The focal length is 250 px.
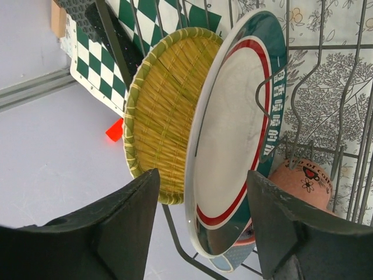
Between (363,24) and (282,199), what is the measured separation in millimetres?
203

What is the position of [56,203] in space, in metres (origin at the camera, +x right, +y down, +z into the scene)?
(-0.243, 0.120, 0.484)

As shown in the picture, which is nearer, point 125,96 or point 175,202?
point 175,202

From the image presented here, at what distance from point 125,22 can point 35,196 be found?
351 mm

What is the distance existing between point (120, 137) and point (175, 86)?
38.9cm

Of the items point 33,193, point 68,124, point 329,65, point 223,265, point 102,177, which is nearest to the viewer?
point 329,65

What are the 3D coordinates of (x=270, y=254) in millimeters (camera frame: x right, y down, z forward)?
(31, 43, 90)

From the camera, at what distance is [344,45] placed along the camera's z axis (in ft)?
0.725

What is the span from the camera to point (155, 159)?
0.236m

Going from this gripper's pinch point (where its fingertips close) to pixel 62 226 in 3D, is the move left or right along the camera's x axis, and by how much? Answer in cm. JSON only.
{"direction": "left", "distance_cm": 4.1}

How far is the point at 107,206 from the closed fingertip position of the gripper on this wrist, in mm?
70

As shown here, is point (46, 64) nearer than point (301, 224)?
No

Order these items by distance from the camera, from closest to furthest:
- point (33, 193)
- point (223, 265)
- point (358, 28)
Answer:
point (358, 28), point (223, 265), point (33, 193)

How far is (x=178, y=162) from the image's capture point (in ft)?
0.868

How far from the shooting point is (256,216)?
11.4 cm

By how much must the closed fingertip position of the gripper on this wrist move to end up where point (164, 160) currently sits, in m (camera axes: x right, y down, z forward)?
(-0.030, 0.000, 0.099)

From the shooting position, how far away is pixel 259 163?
28.8 cm

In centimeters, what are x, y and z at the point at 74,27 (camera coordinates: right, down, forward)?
(-21.5, -21.7, 50.0)

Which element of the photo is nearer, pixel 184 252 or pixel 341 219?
pixel 341 219

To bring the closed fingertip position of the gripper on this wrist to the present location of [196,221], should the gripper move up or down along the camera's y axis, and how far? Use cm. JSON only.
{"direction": "down", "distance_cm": 3.7}

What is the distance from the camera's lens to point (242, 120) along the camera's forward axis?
24.0cm

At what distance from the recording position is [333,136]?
0.881ft

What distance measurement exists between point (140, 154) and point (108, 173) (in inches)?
14.33

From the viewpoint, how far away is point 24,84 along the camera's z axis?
0.578 m

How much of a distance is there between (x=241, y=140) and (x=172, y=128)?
0.229 feet

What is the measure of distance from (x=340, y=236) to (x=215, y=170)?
0.598 ft

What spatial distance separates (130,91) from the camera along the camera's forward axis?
191 millimetres
